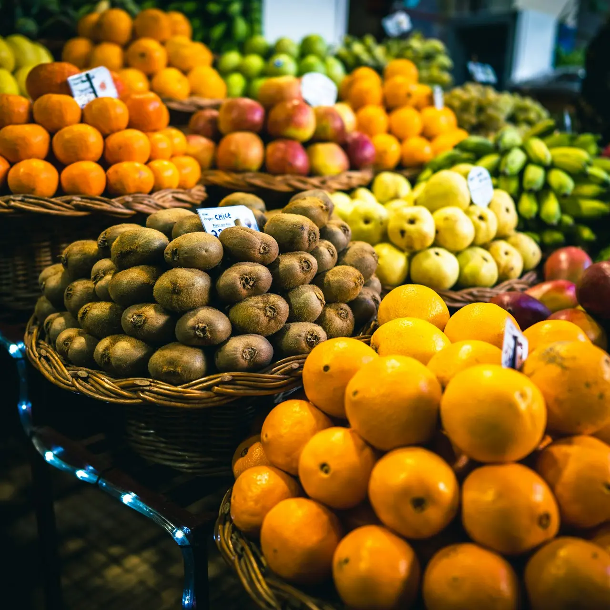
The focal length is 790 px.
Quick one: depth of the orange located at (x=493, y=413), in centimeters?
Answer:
70.2 centimeters
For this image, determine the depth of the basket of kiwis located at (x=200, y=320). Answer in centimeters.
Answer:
87.9 centimeters
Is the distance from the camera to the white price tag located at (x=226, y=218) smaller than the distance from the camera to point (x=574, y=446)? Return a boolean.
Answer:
false
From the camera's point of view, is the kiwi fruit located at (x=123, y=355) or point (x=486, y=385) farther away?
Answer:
the kiwi fruit located at (x=123, y=355)
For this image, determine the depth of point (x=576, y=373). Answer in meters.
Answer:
0.738 meters
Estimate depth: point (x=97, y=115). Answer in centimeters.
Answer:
121.3 centimeters
